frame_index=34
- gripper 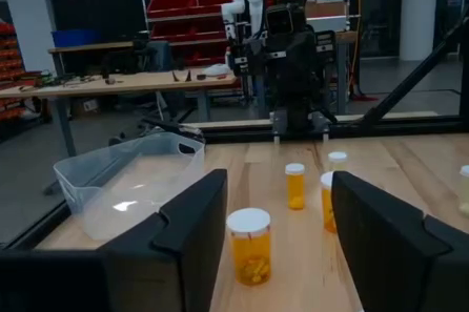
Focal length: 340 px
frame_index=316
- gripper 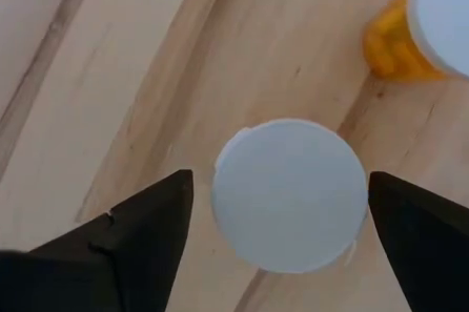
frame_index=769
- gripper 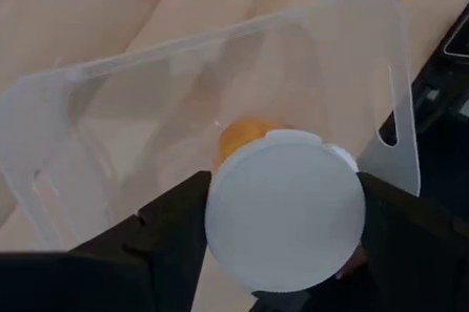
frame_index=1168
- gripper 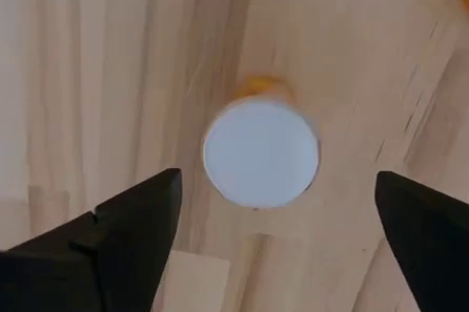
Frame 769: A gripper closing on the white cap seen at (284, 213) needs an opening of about 4.4cm.
